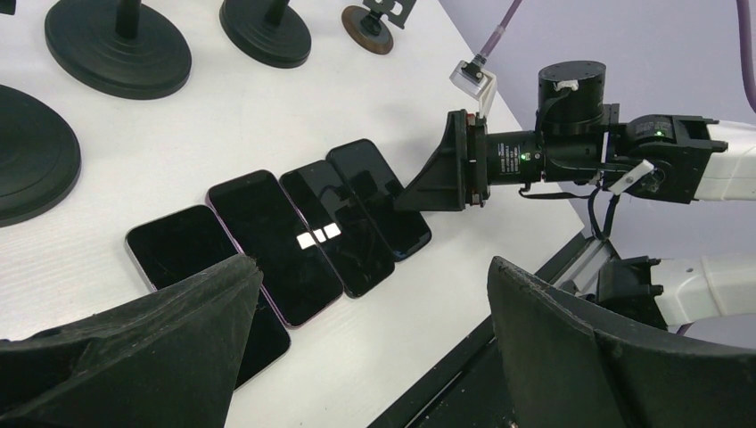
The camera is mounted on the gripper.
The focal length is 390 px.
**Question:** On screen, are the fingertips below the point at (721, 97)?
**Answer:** yes

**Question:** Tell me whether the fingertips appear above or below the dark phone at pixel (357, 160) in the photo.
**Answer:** below

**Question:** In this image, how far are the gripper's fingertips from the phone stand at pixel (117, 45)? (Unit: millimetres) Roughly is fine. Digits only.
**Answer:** 345

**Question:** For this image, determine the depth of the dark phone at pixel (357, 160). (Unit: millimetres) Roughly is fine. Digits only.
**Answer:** 460

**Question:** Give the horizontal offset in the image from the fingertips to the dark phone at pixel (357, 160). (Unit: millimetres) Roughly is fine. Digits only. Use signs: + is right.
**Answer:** -28

